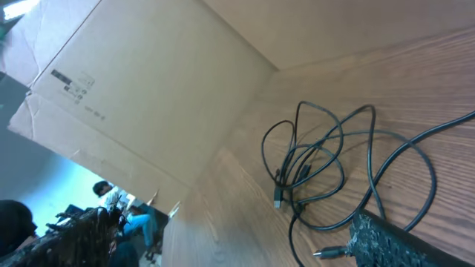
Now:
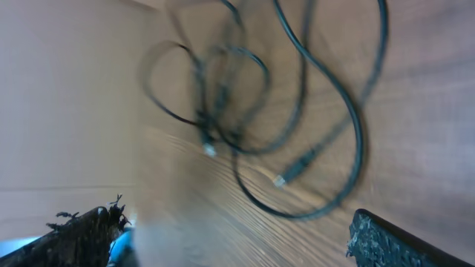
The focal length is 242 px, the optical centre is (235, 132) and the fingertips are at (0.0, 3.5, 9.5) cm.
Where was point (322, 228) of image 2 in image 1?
out of view
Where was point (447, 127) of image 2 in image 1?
out of view
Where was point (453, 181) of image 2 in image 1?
out of view
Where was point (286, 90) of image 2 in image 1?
[350, 196]
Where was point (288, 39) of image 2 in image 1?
[367, 170]
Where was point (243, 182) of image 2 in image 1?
[292, 241]
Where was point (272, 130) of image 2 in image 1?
[327, 218]
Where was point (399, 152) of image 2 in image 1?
out of view
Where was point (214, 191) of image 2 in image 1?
[263, 234]
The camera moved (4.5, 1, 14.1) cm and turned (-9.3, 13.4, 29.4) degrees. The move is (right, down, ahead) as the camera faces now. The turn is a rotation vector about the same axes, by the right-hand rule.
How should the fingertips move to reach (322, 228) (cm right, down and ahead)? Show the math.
Match in image 1: out of view, so can't triangulate
Depth ≈ 18.7 cm
Right of the camera = (x - centre x) · depth / focal length = (322 - 235) · 18.7 / 242 = 6.7 cm
Down from the camera = (y - centre y) · depth / focal length = (228 - 132) · 18.7 / 242 = 7.4 cm
Offset = (right, down, depth) - fingertips = (6.7, 7.4, 18.7) - (0.0, 3.5, 9.5) = (6.7, 3.9, 9.2) cm
Is that point where the fingertips would close? no
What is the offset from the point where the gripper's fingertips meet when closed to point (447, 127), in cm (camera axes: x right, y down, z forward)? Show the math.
Match in image 1: out of view, so can't triangulate
Depth ≈ 12.6 cm
Right of the camera ≈ 11.2 cm
Down from the camera ≈ -0.3 cm
Offset = (right, down, depth) - fingertips = (11.2, -0.3, 12.6) - (0.0, 3.5, 9.5) = (11.2, -3.8, 3.1) cm
Is that point where the fingertips would close? no
